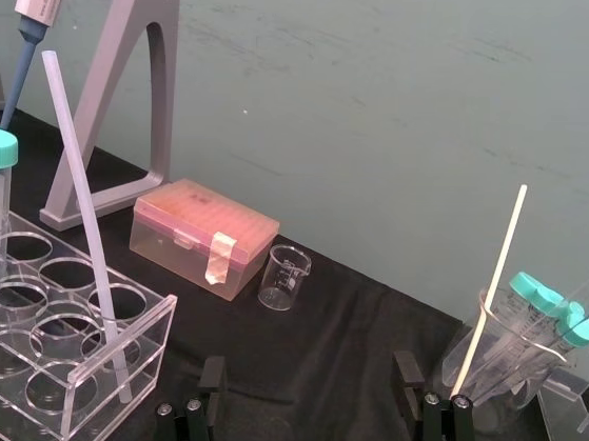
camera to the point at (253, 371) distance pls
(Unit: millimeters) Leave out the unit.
310

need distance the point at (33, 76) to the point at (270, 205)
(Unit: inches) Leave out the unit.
23.3

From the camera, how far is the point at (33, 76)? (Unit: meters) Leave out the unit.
0.876

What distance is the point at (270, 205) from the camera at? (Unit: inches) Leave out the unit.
32.1

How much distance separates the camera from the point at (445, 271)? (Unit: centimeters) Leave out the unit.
74.6

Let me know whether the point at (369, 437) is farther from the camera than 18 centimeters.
yep

